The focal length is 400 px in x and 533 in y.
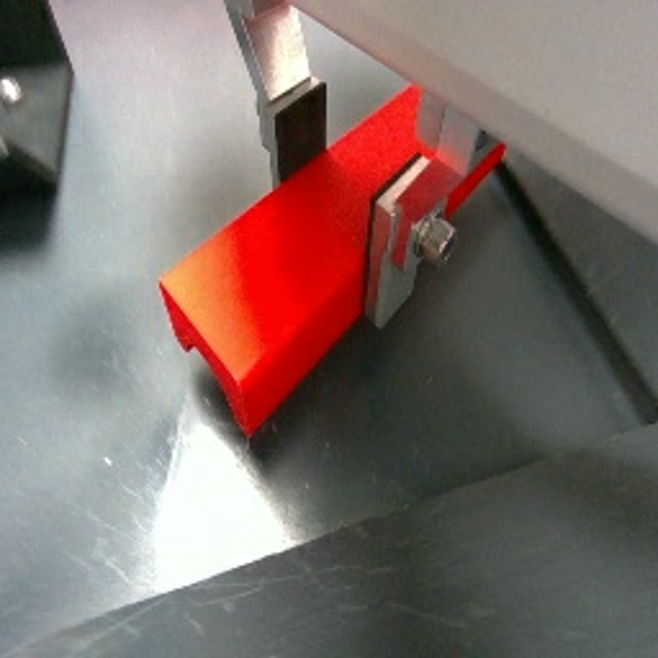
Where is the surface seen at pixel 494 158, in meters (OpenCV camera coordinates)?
(0.077, -0.057, 0.177)

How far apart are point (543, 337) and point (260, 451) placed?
111 mm

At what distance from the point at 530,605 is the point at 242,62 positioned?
0.790ft

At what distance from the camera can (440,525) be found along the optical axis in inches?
4.11

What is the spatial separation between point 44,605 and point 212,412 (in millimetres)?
60

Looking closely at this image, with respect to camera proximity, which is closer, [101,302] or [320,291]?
[320,291]

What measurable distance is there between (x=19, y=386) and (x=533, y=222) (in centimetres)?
21.3

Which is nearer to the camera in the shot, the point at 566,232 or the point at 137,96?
the point at 566,232

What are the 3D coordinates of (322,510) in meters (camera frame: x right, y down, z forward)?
(0.000, 0.042, 0.123)

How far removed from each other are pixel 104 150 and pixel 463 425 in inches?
7.53

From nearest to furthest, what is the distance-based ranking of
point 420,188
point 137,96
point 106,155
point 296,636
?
point 296,636
point 420,188
point 106,155
point 137,96

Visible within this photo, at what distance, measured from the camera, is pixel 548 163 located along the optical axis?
66mm

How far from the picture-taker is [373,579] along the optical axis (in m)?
0.093

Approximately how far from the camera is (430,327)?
0.507ft

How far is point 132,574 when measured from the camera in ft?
0.374

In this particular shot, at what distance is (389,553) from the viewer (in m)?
0.099

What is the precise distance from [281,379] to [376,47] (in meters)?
0.072

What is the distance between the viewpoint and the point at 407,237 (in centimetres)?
11.6

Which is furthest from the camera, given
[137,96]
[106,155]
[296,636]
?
[137,96]

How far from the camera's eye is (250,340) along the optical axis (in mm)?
113

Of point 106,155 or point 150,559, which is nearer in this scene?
point 150,559

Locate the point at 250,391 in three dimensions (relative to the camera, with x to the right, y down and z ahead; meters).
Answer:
(-0.020, 0.013, 0.112)

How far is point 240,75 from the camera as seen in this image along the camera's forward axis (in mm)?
230
